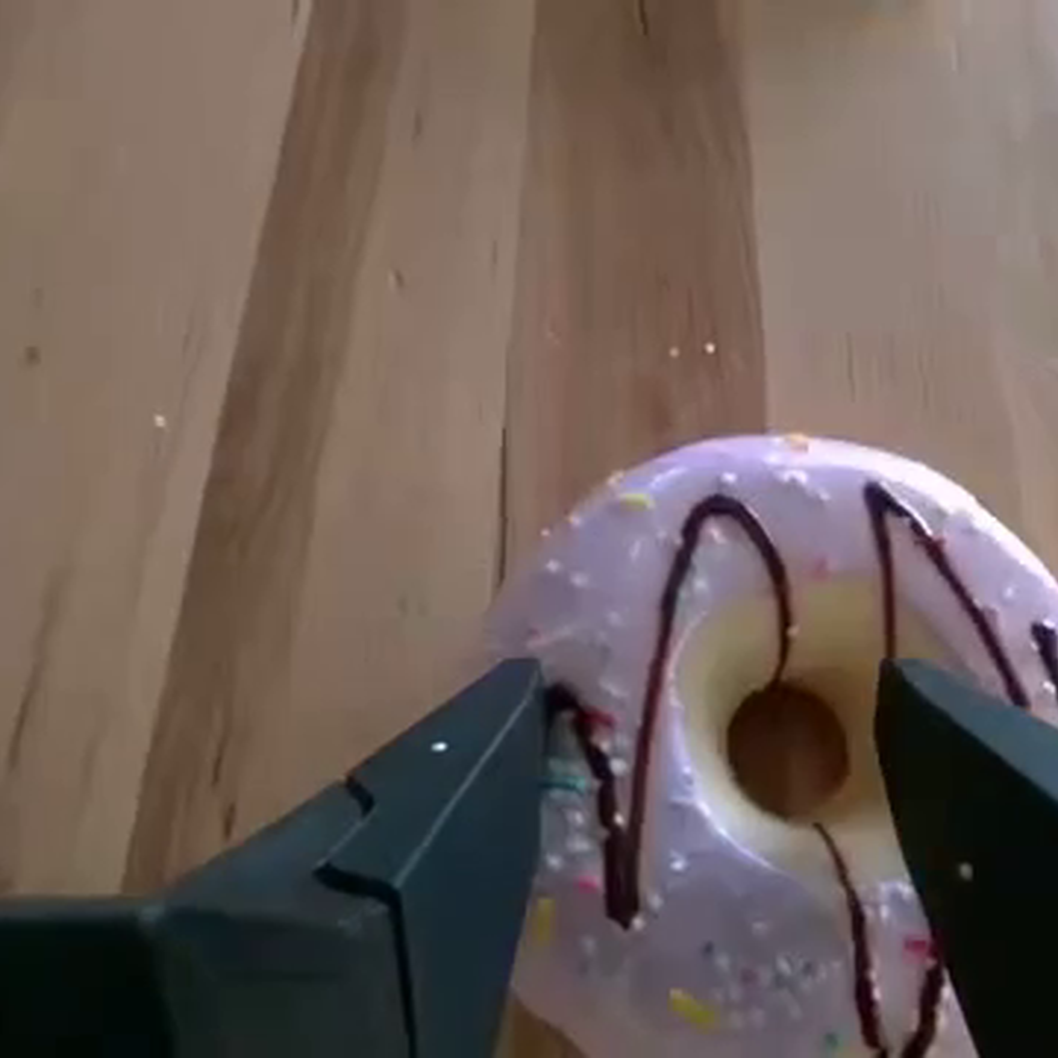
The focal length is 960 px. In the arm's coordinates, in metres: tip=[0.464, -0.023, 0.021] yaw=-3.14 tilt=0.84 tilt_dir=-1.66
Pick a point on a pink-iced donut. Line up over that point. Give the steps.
Pink-iced donut: pixel (797, 736)
Going straight down, the gripper lands at: (733, 694)
Offset right in the image ~ 0.009 m
Offset up in the image ~ -0.003 m
Image right, in the arm's axes = (cos(yaw), sin(yaw)) = (cos(-3.14), sin(-3.14)) = (-1.000, -0.002)
Image up, in the arm's axes = (-sin(yaw), cos(yaw)) = (0.002, -1.000)
Move = offset right * image right + offset up * image up = 0.009 * (-1.000, -0.002) + (-0.003) * (0.002, -1.000) = (-0.009, 0.003) m
Goal = tip + move = (0.464, -0.023) + (-0.009, 0.003) = (0.455, -0.020) m
Distance to move = sqrt((-0.009)**2 + 0.003**2) = 0.009 m
Lined up before moving (within 0.02 m)? 0.009 < 0.02, so yes
